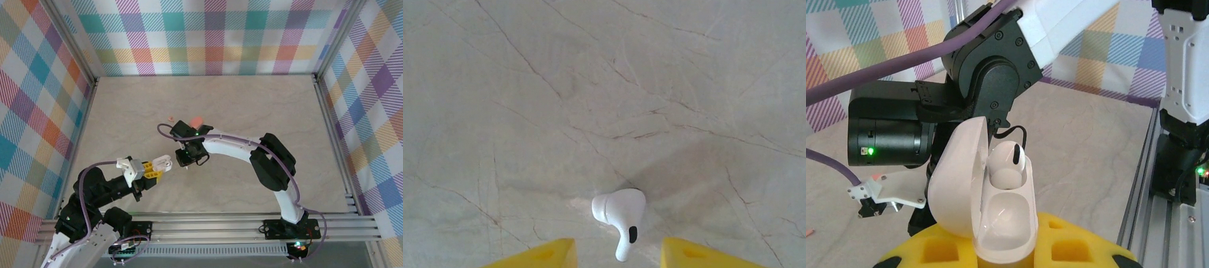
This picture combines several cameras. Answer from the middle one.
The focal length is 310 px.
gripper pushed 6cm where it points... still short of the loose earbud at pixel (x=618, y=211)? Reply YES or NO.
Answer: NO
